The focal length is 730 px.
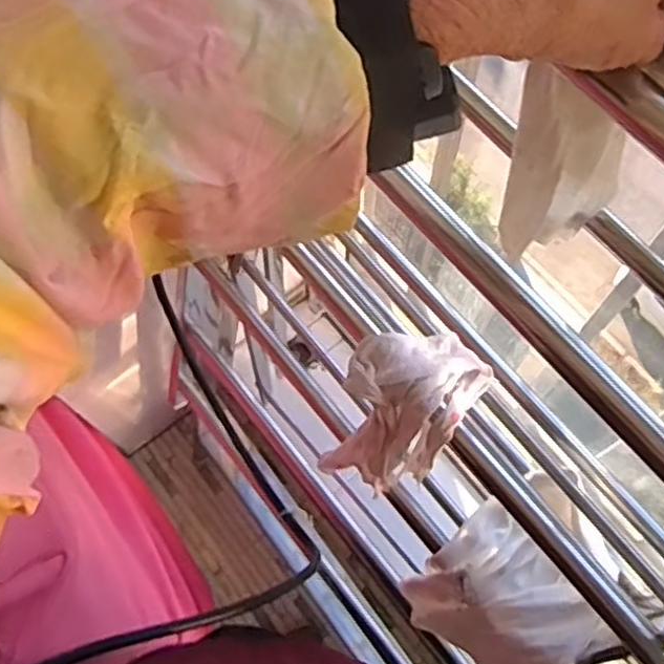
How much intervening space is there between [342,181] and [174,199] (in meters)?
0.05

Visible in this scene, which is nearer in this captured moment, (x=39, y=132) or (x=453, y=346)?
(x=39, y=132)

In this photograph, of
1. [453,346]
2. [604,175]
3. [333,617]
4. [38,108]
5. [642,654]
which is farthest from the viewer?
[333,617]

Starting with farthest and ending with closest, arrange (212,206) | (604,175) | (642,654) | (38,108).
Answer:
(642,654)
(604,175)
(212,206)
(38,108)

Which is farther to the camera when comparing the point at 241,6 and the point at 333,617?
the point at 333,617

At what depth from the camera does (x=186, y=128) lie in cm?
18.7

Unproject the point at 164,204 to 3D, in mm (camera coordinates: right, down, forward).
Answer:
(-45, -35, 199)

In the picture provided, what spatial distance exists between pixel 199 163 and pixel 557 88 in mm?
221

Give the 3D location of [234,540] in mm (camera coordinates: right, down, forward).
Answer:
(-167, 360, 1293)

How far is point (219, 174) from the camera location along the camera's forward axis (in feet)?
0.65

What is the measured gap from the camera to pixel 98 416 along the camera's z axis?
3.724 ft

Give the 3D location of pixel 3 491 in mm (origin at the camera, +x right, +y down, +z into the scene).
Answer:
(-81, 39, 188)

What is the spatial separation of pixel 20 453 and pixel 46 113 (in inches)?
3.41

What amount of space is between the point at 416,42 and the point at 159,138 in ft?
0.27

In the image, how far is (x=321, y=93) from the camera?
7.73 inches

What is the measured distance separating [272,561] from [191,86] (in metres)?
1.17

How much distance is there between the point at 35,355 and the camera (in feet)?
0.67

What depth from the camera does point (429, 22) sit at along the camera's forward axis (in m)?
0.21

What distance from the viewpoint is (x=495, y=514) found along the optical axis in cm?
60.1

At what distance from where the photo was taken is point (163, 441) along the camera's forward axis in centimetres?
135.5

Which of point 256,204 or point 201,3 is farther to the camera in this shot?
point 256,204

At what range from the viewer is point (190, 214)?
20.7 centimetres
